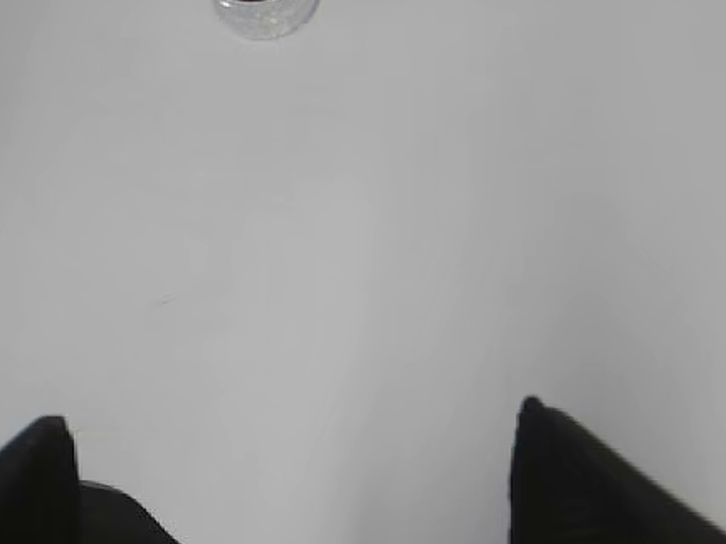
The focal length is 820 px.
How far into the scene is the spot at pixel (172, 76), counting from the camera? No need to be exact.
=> Roughly 19 inches.
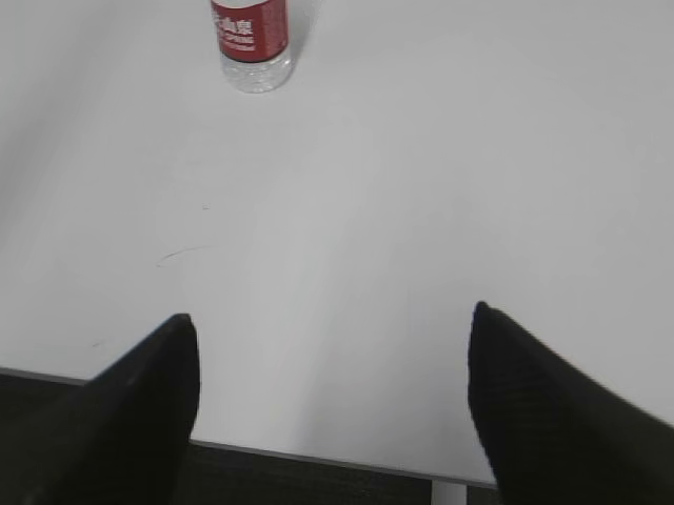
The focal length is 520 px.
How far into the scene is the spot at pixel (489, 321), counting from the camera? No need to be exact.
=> Roughly 4 inches.
